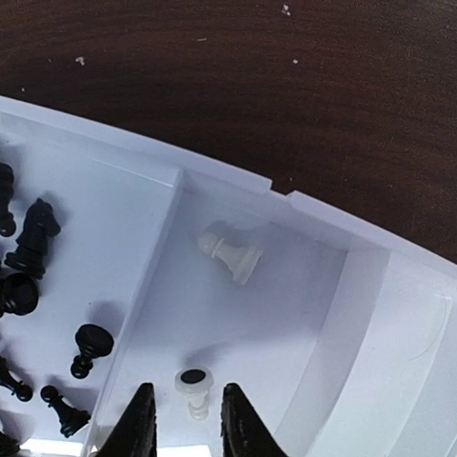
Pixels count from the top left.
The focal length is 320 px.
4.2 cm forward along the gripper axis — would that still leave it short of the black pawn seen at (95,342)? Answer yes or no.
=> No.
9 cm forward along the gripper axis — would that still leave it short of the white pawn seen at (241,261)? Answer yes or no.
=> No.
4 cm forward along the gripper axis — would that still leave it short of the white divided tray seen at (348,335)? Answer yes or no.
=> No.
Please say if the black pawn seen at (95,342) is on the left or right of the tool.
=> The black pawn seen at (95,342)? left.
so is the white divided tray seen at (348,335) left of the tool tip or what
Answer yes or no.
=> No.
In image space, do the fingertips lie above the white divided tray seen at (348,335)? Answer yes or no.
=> No.
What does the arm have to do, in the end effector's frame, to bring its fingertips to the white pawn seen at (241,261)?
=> The gripper should go 0.8 in to the right, 1.1 in up and 1.7 in forward.
